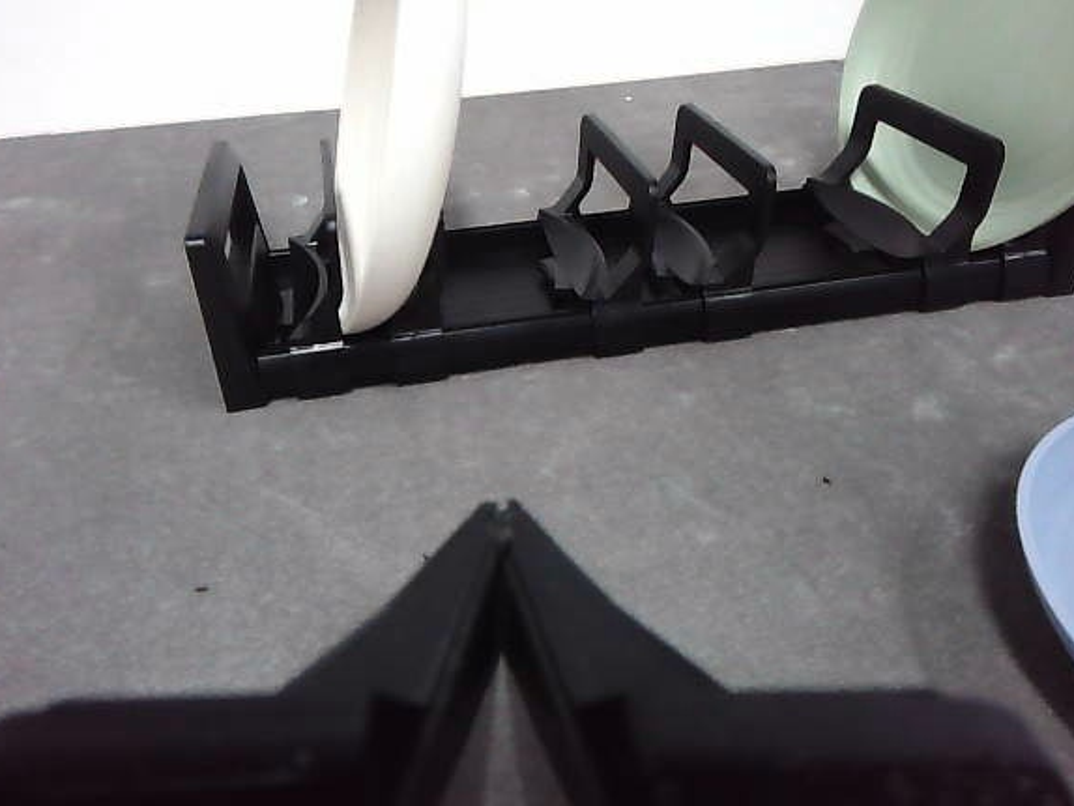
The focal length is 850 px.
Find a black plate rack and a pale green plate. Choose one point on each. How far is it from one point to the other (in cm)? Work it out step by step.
Black plate rack: pixel (566, 283), depth: about 40.9 cm
Pale green plate: pixel (968, 28), depth: about 43.6 cm
Offset across the image: about 24.6 cm
Depth offset = 43.6 - 40.9 = 2.7 cm
Straight-line distance = sqrt(offset across the image^2 + depth offset^2) = sqrt(24.6^2 + 2.7^2) = 24.7 cm
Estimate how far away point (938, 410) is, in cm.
33.8
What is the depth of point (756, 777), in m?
0.051
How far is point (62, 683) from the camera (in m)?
0.248
